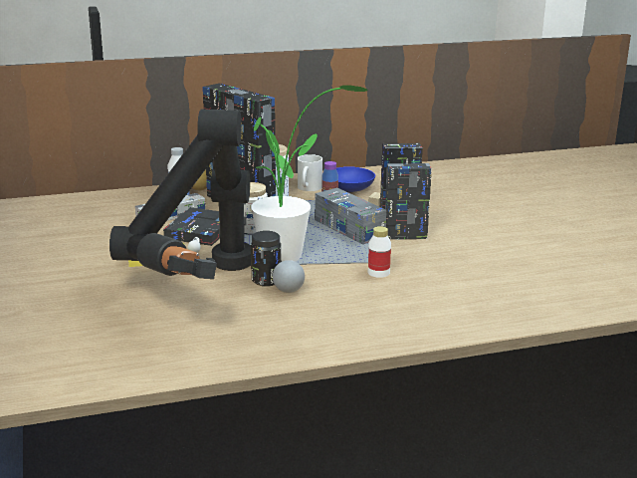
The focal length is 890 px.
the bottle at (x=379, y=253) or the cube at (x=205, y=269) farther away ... the bottle
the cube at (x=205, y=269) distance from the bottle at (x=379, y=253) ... 0.4 m
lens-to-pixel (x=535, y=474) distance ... 2.3 m
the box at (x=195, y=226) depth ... 2.1 m
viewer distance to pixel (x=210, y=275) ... 1.6 m
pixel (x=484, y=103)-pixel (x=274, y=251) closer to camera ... pixel (x=274, y=251)
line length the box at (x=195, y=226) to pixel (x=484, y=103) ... 1.1 m
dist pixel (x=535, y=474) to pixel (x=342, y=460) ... 0.5 m
